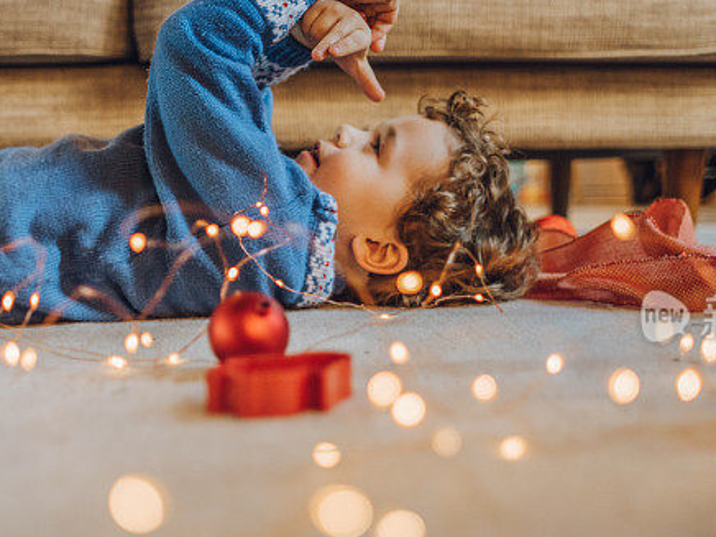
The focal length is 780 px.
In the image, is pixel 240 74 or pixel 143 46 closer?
pixel 240 74

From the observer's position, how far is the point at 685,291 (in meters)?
0.92

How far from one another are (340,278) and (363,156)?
152 mm

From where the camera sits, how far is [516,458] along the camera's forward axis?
43 cm

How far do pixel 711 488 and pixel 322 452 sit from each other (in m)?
0.20

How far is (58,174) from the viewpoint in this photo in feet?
3.05

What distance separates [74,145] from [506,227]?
0.55 m

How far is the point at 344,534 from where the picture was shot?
0.35m

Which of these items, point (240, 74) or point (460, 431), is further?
point (240, 74)

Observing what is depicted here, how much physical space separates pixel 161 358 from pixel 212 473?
29 cm

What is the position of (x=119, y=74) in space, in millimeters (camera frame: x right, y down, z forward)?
(-431, -347, 1432)

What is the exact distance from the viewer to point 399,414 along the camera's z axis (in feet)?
1.68

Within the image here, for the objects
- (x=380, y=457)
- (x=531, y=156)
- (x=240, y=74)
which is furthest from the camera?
(x=531, y=156)

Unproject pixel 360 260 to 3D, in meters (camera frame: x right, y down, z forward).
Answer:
(0.00, -0.01, 0.96)

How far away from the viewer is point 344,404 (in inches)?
21.3

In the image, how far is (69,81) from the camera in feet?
4.66

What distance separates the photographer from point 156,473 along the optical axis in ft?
1.35

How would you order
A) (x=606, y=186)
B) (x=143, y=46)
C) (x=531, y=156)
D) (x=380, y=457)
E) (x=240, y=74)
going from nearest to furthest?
(x=380, y=457)
(x=240, y=74)
(x=143, y=46)
(x=531, y=156)
(x=606, y=186)

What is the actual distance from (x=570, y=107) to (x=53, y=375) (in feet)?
3.75

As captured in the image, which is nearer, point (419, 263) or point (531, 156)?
point (419, 263)

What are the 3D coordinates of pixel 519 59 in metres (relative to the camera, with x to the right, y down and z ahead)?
(0.29, -0.37, 1.44)

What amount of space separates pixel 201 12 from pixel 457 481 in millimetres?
670

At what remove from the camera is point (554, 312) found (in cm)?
93
